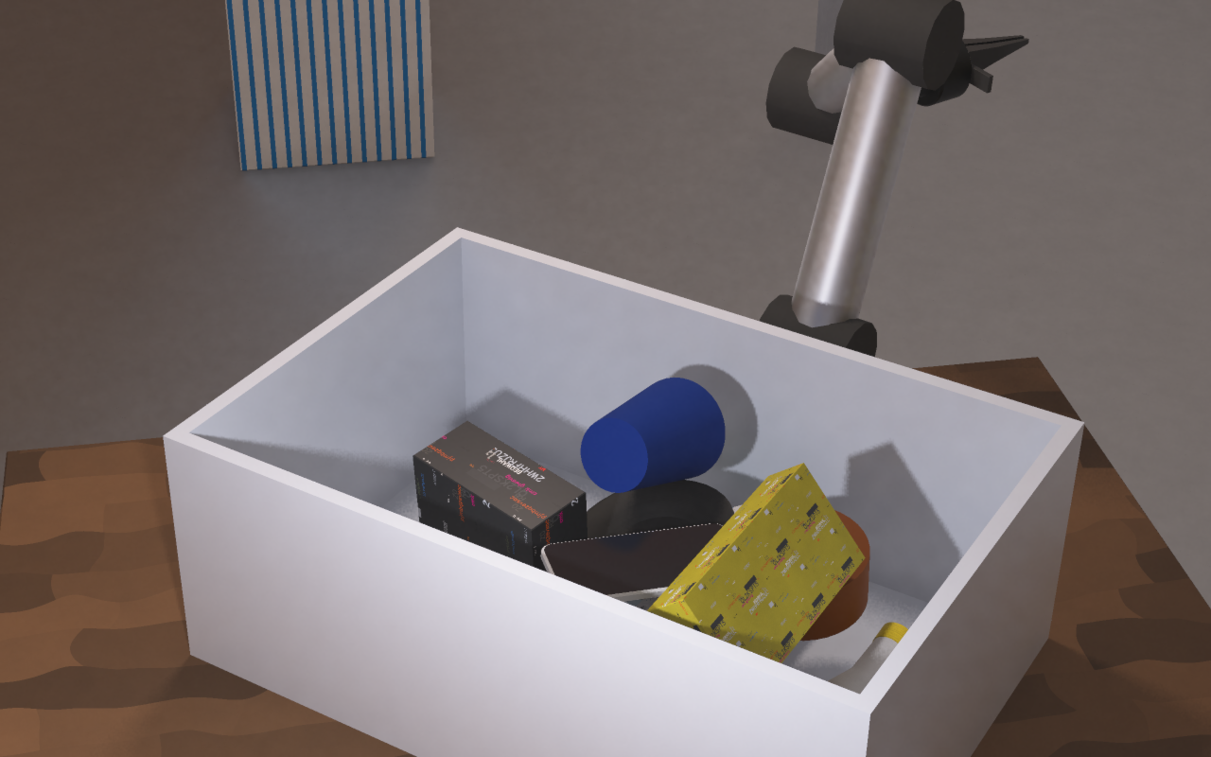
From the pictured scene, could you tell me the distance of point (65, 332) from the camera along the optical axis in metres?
3.38

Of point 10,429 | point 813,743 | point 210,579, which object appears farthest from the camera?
point 10,429

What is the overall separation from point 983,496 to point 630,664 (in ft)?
1.33

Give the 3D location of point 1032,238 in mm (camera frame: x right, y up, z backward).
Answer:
(772, 252, -3697)

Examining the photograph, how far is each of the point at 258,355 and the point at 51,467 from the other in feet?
4.64

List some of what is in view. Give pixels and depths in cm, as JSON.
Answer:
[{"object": "phone", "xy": [628, 560], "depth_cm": 155.3}, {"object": "box", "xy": [766, 569], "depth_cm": 149.3}]

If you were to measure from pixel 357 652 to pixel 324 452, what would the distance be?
0.786 ft

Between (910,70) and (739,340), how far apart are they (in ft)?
0.94

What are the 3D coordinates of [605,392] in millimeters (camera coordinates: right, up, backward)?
(0, -12, -1851)

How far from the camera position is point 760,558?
4.893 ft

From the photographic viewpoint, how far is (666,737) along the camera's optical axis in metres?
1.44

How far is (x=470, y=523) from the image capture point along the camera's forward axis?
1631mm

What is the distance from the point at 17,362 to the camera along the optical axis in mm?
3302

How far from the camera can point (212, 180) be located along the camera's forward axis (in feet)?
12.63

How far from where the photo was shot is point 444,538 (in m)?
1.48

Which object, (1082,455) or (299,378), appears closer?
(299,378)

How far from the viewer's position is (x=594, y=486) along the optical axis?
1904 millimetres

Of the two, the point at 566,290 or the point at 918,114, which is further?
the point at 918,114
